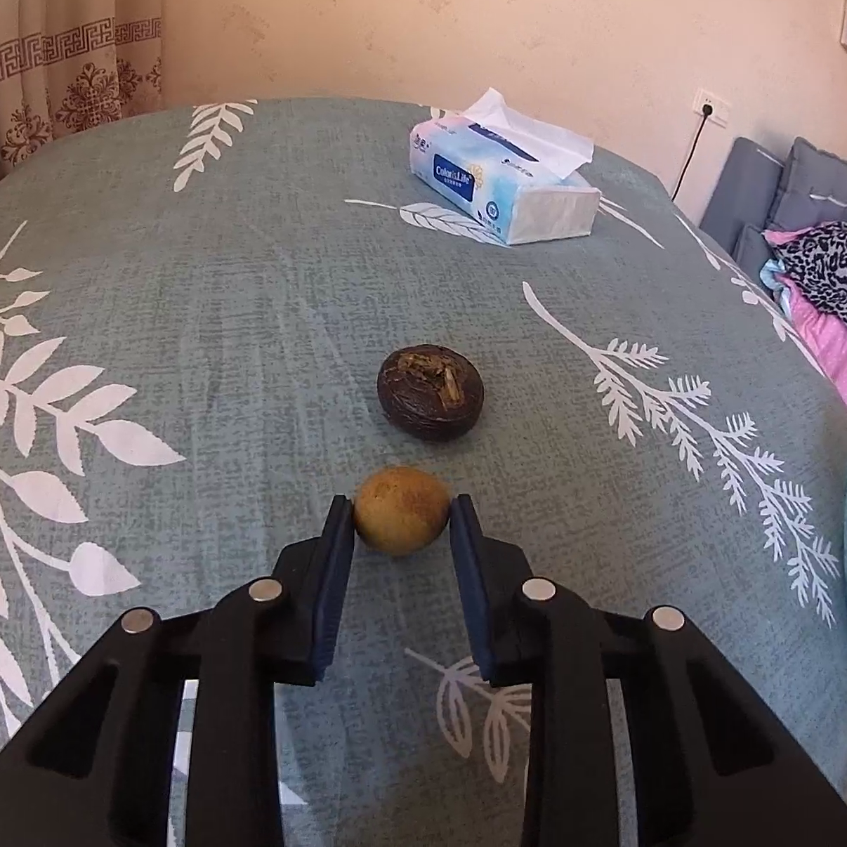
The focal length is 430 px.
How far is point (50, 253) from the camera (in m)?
0.200
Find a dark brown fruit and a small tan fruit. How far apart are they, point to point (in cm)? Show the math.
Dark brown fruit: at (429, 390), depth ≈ 15.1 cm
Small tan fruit: at (401, 510), depth ≈ 11.4 cm
Difference in the image plane ≈ 3.4 cm
Depth difference = 15.1 - 11.4 = 3.7 cm
Total distance = √(difference in the image plane² + depth difference²) = √(3.4² + 3.7²) = 5.0 cm
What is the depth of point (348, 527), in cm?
11.3
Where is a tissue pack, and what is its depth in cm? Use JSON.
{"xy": [501, 181], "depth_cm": 23.6}
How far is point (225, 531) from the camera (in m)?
0.128
